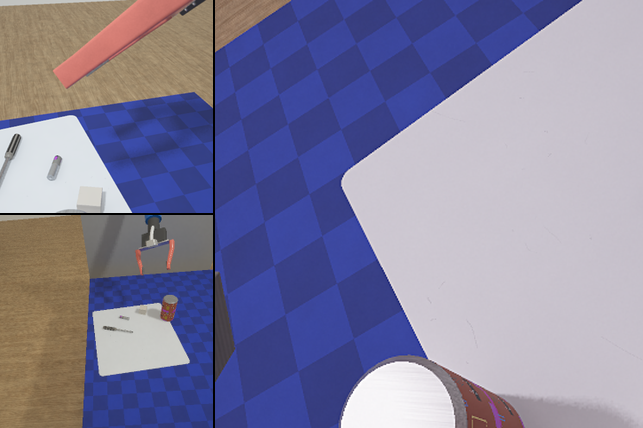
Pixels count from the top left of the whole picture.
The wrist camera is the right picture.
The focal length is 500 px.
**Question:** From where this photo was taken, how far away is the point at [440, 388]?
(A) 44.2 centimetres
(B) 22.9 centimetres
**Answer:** (B) 22.9 centimetres

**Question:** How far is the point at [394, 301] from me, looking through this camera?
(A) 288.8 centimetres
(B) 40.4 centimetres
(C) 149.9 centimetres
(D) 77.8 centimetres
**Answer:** (B) 40.4 centimetres

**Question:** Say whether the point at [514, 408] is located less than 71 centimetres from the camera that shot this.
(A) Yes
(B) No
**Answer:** (A) Yes

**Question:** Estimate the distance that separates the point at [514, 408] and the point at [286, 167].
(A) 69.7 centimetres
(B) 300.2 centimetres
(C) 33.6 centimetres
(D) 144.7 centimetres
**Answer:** (C) 33.6 centimetres

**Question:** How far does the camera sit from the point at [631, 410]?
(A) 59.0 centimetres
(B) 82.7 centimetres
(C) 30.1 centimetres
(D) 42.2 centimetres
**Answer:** (C) 30.1 centimetres

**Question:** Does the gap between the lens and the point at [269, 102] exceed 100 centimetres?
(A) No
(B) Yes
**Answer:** (A) No

